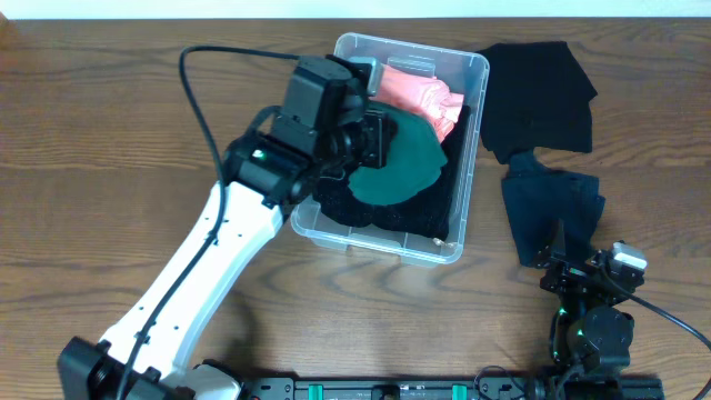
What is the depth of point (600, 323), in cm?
58.8
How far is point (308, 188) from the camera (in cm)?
51.3
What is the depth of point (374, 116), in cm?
59.7
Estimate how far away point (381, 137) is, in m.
0.60
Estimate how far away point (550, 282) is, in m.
0.71
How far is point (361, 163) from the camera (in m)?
0.63
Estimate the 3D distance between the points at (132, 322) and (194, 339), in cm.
5.6
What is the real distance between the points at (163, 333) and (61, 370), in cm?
8.3
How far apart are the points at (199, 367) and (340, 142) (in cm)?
35.4
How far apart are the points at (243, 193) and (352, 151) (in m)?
0.17
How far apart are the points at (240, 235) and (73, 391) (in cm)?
18.3
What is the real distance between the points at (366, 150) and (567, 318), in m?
0.35
